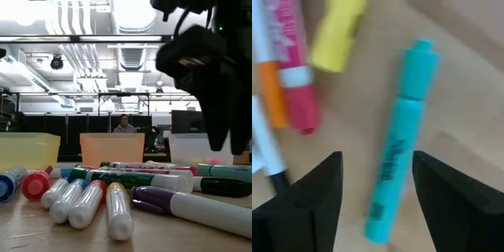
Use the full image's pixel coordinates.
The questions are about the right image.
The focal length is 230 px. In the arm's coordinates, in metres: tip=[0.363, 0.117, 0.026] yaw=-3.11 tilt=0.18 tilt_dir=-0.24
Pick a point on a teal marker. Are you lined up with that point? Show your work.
Teal marker: pixel (398, 166)
Going straight down, the gripper lands at: (385, 147)
Offset right in the picture ~ 0.008 m
Offset up in the picture ~ -0.010 m
Picture right, in the arm's axes = (cos(yaw), sin(yaw)) = (cos(-3.11), sin(-3.11)) = (-1.000, -0.032)
Picture up, in the arm's axes = (-sin(yaw), cos(yaw)) = (0.032, -1.000)
Move = offset right * picture right + offset up * picture up = 0.008 * (-1.000, -0.032) + (-0.010) * (0.032, -1.000) = (-0.008, 0.010) m
Target = tip + move = (0.363, 0.117) + (-0.008, 0.010) = (0.355, 0.127) m
Length of the move = sqrt((-0.008)**2 + 0.010**2) = 0.013 m
Lined up (within 0.02 m)? 0.013 < 0.02, so yes
